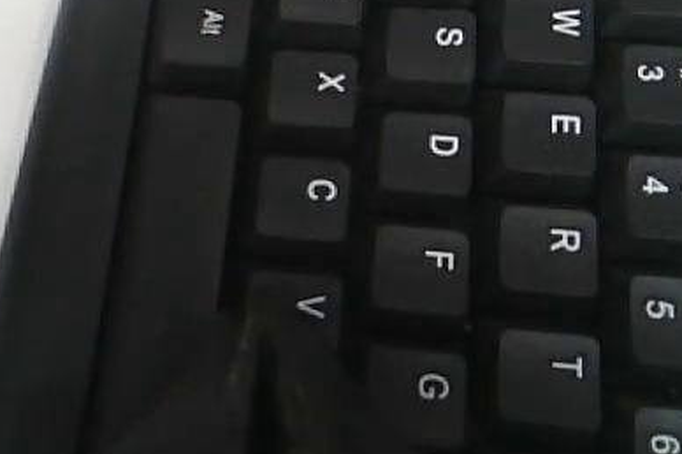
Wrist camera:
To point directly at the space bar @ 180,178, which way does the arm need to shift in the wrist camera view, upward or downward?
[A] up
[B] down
A
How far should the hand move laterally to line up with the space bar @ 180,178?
1.3 cm left
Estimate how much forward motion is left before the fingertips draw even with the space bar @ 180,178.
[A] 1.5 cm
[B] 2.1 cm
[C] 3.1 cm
C
